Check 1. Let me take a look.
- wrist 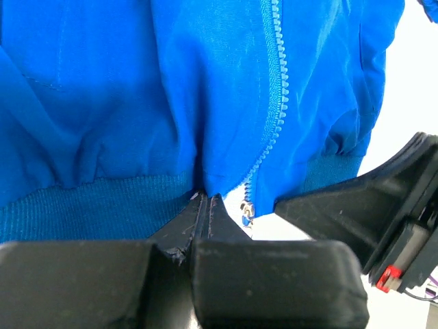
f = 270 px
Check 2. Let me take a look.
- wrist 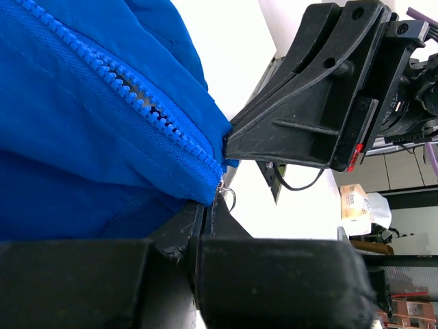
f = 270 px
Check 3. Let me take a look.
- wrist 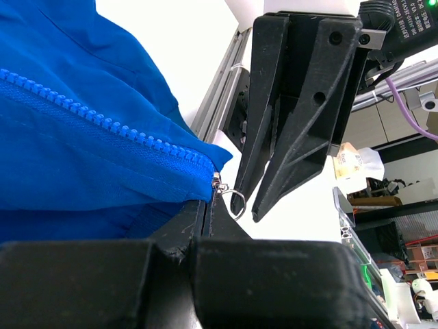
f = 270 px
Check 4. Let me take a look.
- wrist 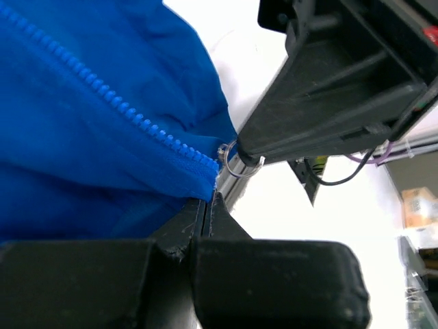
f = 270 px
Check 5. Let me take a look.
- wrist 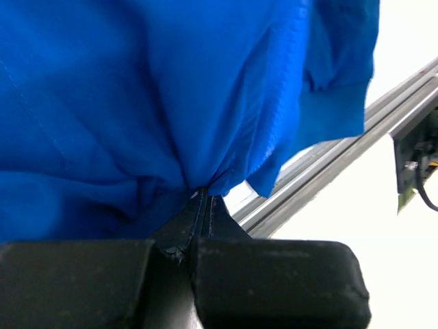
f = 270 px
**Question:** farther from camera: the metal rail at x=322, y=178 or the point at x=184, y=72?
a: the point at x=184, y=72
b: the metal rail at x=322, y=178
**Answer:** b

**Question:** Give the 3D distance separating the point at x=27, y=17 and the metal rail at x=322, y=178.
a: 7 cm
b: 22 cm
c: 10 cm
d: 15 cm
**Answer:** b

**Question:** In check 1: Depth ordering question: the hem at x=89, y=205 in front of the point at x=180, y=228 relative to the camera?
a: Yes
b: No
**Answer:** b

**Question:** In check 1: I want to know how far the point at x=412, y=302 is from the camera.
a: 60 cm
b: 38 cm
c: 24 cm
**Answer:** a

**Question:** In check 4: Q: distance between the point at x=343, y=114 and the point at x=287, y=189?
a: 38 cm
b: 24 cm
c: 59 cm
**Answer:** b

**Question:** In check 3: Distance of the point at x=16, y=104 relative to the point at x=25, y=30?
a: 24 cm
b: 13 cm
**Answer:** b

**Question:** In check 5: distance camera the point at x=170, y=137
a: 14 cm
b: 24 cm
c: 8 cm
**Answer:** a

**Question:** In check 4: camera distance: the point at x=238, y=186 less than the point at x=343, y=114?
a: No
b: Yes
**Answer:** a

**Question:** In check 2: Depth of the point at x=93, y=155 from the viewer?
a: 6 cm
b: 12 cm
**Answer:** b

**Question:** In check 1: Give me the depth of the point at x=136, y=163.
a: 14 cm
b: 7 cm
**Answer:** a

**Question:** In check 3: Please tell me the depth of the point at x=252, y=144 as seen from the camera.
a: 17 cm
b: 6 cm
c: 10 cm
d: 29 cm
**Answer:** a

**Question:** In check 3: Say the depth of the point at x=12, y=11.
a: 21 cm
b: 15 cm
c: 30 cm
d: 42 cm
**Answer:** a

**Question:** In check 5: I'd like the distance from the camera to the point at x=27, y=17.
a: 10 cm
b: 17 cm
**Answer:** a

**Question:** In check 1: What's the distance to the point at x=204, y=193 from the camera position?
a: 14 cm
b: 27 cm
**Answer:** a

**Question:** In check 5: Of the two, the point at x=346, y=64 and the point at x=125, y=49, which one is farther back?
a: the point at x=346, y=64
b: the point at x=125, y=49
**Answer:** a

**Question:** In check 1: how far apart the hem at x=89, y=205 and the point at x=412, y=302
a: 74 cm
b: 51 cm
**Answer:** a

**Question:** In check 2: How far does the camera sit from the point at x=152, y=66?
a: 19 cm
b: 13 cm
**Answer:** b

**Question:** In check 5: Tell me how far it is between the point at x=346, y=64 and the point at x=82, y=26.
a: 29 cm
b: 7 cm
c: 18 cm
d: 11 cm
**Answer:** c

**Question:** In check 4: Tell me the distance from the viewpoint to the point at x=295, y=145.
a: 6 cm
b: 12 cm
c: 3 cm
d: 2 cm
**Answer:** b

